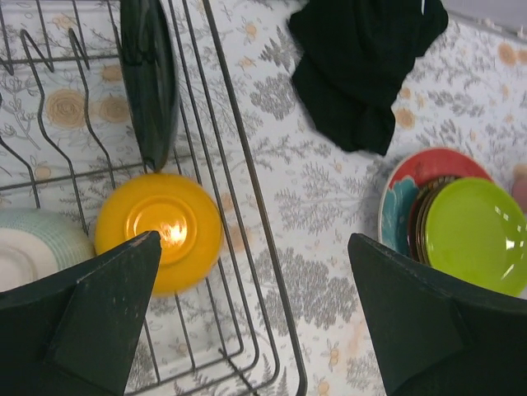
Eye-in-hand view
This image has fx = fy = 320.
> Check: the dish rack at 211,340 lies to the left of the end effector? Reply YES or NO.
YES
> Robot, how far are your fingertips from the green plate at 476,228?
about 35.9 centimetres
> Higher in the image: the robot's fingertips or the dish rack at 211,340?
the robot's fingertips
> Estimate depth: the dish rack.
about 31.1 centimetres
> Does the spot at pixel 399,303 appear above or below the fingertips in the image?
below
